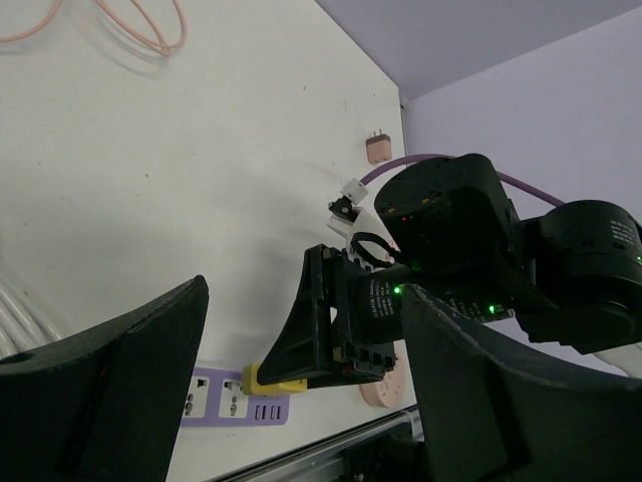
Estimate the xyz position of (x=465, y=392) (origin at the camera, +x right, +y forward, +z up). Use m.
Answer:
(0.032, 0.084, -0.032)

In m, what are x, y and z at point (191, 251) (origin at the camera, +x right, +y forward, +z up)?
(-0.128, 0.392, -0.008)

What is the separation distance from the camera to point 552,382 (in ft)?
0.186

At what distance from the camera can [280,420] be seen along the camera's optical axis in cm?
41.0

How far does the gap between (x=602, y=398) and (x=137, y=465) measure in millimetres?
99

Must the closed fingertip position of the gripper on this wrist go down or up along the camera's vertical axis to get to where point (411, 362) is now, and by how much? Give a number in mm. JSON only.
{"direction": "down", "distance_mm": 22}

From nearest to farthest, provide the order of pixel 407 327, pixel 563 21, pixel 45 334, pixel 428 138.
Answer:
pixel 407 327 < pixel 45 334 < pixel 563 21 < pixel 428 138

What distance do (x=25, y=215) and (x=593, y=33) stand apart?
0.973m

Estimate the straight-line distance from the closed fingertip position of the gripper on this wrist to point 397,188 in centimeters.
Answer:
11.9

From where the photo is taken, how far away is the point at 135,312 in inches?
4.24

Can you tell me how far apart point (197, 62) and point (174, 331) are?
40.7 centimetres

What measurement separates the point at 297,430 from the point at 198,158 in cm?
33.5

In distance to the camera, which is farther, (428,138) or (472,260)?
(428,138)

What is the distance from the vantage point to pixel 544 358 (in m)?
0.079

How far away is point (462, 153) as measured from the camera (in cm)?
88.8

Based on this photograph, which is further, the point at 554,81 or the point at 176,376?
the point at 554,81

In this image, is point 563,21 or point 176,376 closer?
point 176,376

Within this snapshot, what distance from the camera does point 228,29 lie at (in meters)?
0.487

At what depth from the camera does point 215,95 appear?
45.2 cm

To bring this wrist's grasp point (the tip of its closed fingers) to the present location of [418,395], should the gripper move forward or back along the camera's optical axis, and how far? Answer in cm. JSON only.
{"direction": "back", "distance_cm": 2.6}

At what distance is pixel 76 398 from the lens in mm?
70

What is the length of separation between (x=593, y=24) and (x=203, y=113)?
2.611ft

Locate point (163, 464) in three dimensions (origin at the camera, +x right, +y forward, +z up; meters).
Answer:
(-0.044, 0.110, -0.063)

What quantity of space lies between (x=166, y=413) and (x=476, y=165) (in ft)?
0.633

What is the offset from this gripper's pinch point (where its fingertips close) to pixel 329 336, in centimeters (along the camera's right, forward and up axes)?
(1.3, 14.8, -5.3)

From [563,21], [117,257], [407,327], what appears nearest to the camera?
[407,327]

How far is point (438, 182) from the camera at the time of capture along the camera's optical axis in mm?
223
